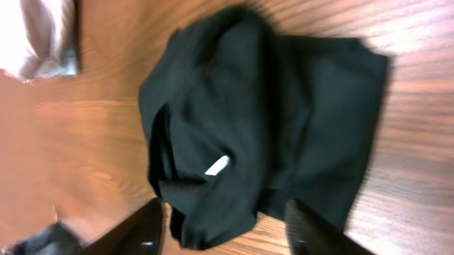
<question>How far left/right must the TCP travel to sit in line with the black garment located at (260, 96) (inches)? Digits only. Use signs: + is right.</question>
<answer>+1.2</answer>
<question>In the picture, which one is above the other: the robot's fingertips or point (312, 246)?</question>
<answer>the robot's fingertips</answer>
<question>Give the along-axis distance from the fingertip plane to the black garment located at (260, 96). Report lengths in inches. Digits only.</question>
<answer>4.9</answer>
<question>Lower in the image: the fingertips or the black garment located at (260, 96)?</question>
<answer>the fingertips</answer>
